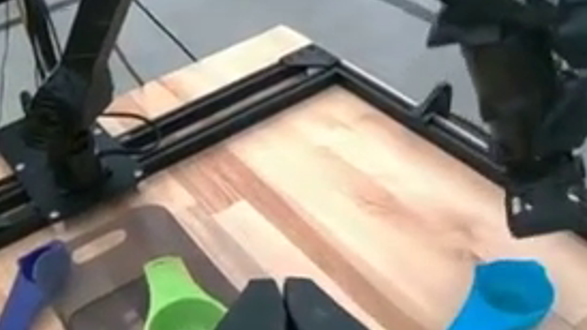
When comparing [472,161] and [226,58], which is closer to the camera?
[472,161]

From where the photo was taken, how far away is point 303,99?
93.3 cm

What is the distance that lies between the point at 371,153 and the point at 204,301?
0.327 meters

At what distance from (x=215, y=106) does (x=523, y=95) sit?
0.464m

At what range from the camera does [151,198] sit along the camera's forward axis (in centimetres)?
79.7

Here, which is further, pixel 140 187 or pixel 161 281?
pixel 140 187

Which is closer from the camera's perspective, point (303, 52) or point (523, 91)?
point (523, 91)

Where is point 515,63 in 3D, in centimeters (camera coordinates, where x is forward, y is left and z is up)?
(51.5, -15.4, 7.1)

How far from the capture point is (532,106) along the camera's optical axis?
534mm

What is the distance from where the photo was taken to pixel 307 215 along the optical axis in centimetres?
76.5

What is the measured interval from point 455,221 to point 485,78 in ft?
0.835

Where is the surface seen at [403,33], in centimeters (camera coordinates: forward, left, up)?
(260.8, -39.0, 47.6)

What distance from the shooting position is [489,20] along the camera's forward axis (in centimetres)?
49.7

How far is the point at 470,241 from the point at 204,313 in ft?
0.958

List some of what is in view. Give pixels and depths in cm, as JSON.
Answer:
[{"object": "bowl", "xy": [513, 294], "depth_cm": 63.1}]

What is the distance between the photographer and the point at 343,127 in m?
0.884

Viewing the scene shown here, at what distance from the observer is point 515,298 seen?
24.79 inches

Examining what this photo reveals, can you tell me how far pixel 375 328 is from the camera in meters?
0.647
